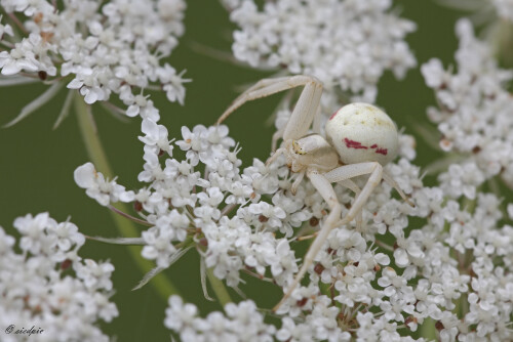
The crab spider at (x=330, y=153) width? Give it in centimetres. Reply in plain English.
I'd estimate 1.4cm.
